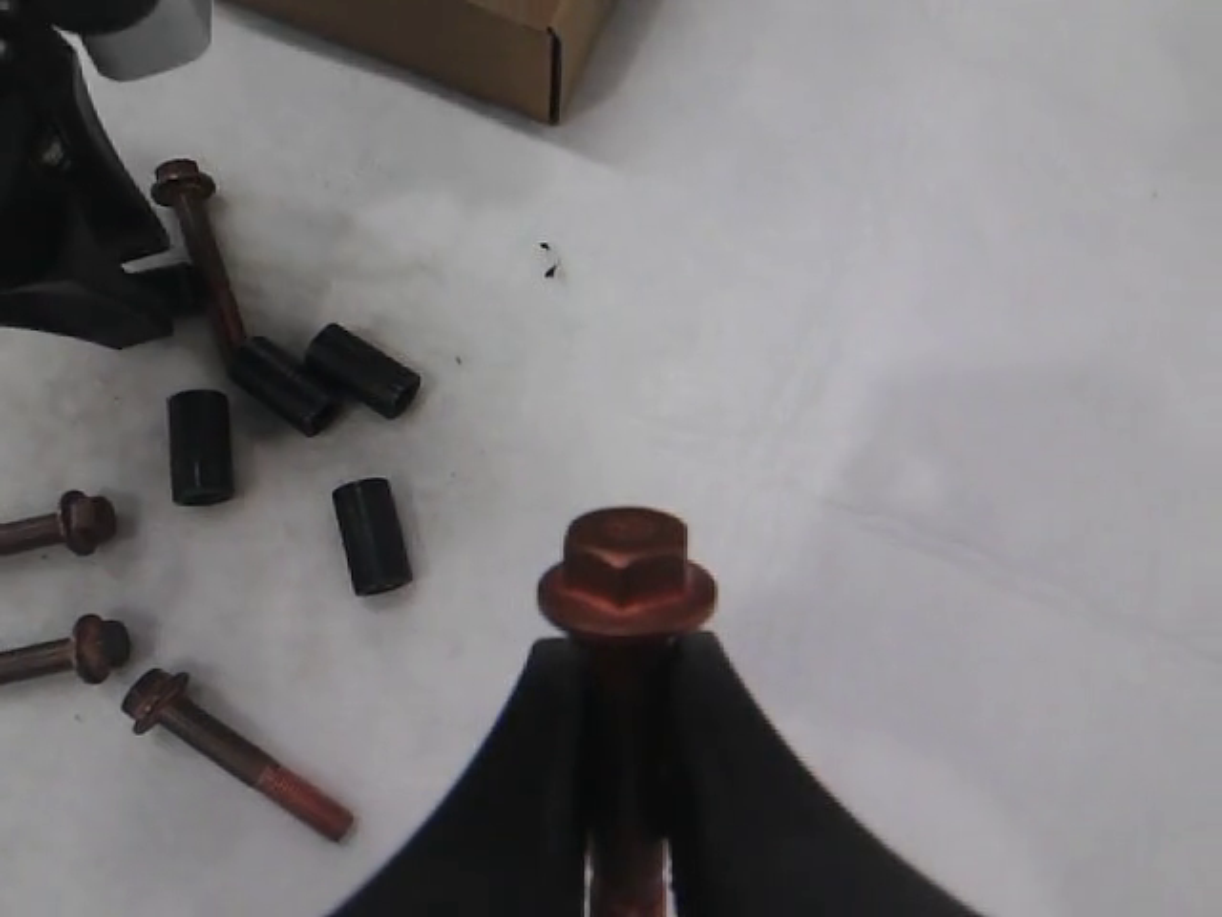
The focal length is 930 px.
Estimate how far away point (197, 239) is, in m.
0.308
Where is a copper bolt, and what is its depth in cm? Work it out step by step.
Position in the image: (184, 190)
Endpoints: (171, 161), (246, 331)
Apparent size = sqrt((246 - 171)^2 + (331 - 161)^2) = 186 px
Real size ≈ 6.3 cm
Depth = focal length * real size / apparent size = 930 * 6.3 / 186 = 31.5 cm
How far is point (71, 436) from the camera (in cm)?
29.7
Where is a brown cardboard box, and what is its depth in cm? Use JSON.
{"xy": [510, 52], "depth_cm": 31.2}
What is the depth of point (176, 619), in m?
0.289
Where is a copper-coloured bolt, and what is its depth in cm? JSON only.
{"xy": [83, 524], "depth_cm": 28.4}
